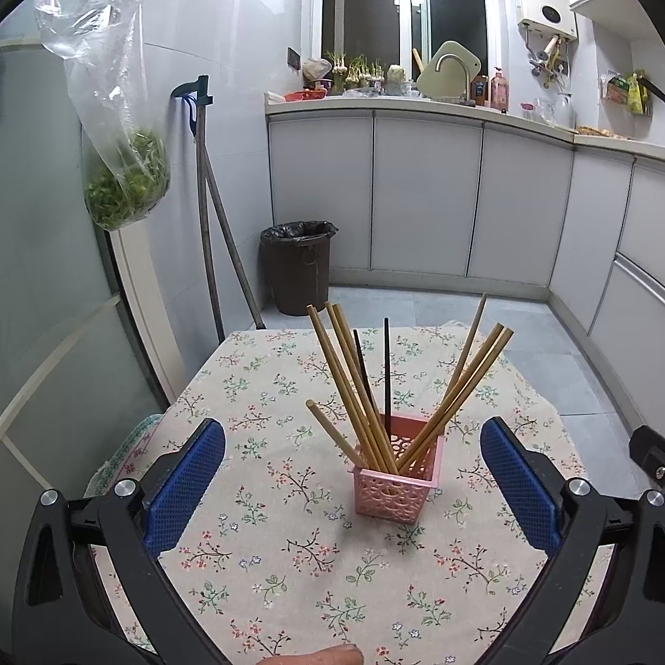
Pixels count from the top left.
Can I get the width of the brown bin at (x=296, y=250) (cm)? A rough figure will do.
24 cm
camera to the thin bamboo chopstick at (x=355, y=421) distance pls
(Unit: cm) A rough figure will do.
27 cm
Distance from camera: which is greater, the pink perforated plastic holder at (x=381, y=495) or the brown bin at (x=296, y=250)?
the brown bin
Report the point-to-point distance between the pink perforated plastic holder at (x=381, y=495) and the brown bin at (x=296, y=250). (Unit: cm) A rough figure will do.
89 cm
